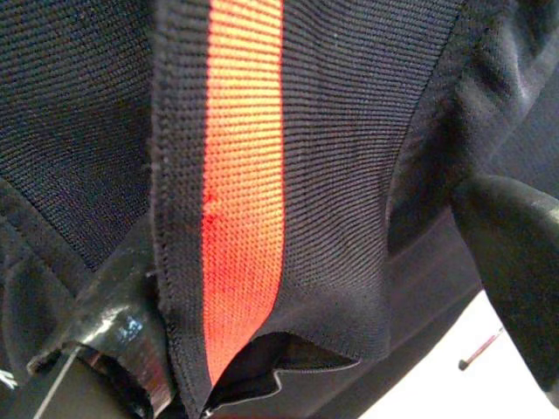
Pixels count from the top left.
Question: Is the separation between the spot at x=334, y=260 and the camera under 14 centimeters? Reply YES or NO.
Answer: YES

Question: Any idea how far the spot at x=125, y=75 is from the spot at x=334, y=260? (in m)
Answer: 0.057 meters

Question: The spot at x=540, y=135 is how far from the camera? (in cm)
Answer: 10.4 centimeters

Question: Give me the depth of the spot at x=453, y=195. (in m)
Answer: 0.091 meters

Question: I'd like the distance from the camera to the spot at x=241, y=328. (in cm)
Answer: 6.5 centimeters

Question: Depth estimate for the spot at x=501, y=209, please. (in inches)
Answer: 3.1 inches

